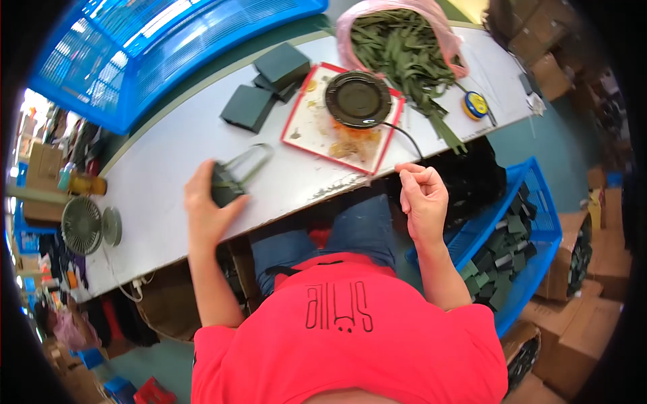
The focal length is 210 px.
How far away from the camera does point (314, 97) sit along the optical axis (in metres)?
0.389

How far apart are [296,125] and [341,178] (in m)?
0.138

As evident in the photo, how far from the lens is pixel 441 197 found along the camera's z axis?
26.0cm

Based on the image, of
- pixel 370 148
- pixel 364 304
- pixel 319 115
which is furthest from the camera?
pixel 319 115

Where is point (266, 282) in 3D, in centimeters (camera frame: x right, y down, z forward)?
(-14.6, 20.5, 49.0)

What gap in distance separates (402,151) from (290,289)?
1.141 ft

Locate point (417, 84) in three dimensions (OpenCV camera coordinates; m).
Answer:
(0.205, -0.256, 0.361)

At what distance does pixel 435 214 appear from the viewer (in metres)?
0.260

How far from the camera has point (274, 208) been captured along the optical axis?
15.11 inches

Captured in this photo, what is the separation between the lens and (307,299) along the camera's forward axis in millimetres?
253

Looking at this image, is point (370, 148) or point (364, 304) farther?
point (370, 148)

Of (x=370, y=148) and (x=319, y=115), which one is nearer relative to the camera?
(x=370, y=148)

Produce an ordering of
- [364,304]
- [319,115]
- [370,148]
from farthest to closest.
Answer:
[319,115] → [370,148] → [364,304]

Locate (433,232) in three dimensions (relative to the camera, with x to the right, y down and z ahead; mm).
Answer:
(158, 42, 265)

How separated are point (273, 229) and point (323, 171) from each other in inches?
10.27

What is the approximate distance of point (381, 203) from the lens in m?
0.551

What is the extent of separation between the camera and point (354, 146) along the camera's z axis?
1.154 feet

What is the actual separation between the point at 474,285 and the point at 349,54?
97.4cm

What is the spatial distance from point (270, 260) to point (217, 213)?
0.238 meters

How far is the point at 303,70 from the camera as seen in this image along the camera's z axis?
361 millimetres

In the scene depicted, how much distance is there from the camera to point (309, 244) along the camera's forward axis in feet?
1.833

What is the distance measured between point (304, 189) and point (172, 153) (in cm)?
34.2
